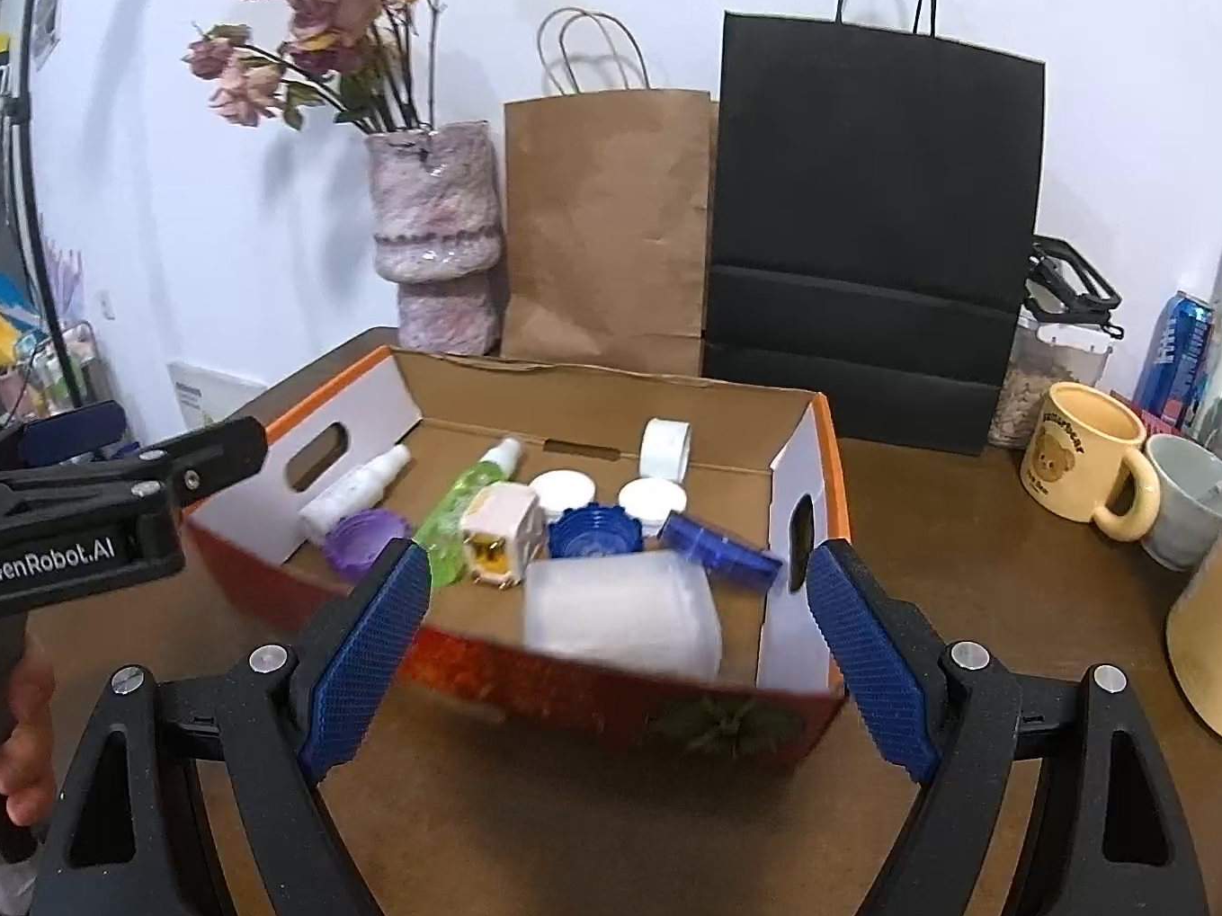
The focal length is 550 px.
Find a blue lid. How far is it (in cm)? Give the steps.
Location: (594, 529)
Endpoints: (549, 531), (641, 528)
Size in the image = sqrt((641 - 549)**2 + (531 - 528)**2) = 92 px
Actual size ~ 5.1 cm
Depth = focal length * actual size / size in the image = 550 * 5.1 / 92 = 30.5 cm
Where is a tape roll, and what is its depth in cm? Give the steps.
Location: (664, 440)
Endpoints: (661, 478), (669, 421)
Size in the image = sqrt((669 - 661)**2 + (478 - 421)**2) = 58 px
Actual size ~ 3.6 cm
Depth = focal length * actual size / size in the image = 550 * 3.6 / 58 = 34.1 cm
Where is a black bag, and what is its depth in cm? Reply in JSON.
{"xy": [879, 161], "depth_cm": 33.9}
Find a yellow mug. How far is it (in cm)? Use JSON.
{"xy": [1084, 449], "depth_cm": 28.9}
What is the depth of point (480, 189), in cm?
48.3
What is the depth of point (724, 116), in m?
0.364
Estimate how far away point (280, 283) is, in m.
0.721
